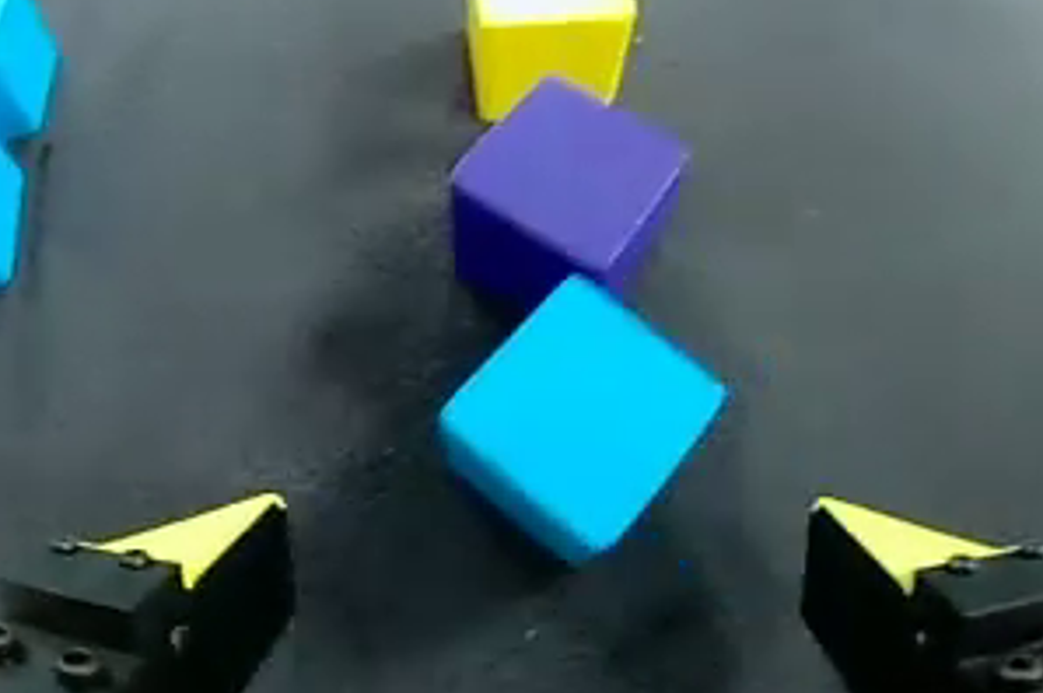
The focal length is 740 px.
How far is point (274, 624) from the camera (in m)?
0.100
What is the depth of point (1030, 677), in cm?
5.2
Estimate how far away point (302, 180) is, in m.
0.152
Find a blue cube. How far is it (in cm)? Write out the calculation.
Location: (586, 414)
Opposite edges: (498, 353), (660, 487)
Span in the image = √((660 − 498)² + (487 − 353)²) = 210 px
Real span ≈ 3.0 cm
Distance = focal length × real span ÷ span in the image = 740 × 3.0 ÷ 210 = 10.6 cm
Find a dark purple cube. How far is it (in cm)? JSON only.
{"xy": [561, 197], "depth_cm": 11.9}
